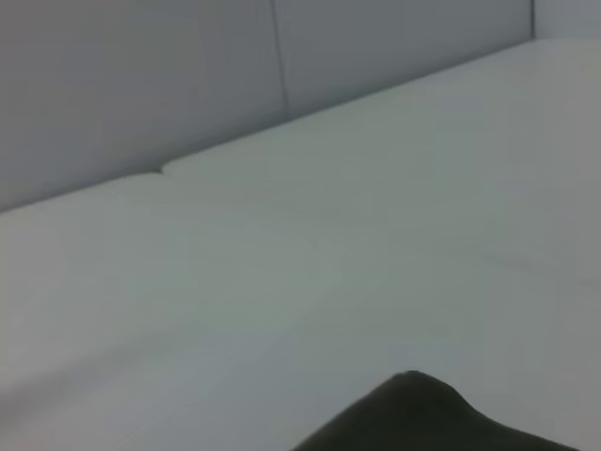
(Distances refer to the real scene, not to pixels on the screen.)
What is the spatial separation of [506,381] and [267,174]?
42.2 centimetres

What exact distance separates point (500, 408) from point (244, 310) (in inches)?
7.23

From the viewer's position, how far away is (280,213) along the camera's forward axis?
68.0 centimetres

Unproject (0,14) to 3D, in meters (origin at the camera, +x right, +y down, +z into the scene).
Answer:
(-0.252, -0.178, 0.772)

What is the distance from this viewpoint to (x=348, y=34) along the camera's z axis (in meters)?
1.006

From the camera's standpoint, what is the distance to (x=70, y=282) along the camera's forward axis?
60.6 centimetres

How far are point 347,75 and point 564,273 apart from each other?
1.829ft

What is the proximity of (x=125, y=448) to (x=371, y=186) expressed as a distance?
1.204 feet

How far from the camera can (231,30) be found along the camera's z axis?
2.993 feet

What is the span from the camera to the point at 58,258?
657mm

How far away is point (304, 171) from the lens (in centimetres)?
77.7

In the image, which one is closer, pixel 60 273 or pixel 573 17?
pixel 60 273

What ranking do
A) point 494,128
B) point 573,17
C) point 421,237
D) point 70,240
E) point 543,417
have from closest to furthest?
point 543,417 < point 421,237 < point 70,240 < point 494,128 < point 573,17

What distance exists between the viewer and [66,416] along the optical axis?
0.429m

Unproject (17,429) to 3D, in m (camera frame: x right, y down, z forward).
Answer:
(-0.133, 0.096, 0.423)

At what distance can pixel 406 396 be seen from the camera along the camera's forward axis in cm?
40.2

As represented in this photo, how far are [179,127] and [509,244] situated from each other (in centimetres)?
43.7

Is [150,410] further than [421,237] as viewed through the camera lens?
No

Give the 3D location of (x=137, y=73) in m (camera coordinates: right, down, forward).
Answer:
(-0.154, -0.143, 0.859)

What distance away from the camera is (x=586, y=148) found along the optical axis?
2.358 feet

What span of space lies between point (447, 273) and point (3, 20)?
46.4 centimetres

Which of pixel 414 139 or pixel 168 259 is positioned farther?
pixel 414 139

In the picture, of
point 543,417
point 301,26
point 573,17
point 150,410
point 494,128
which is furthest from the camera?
point 573,17
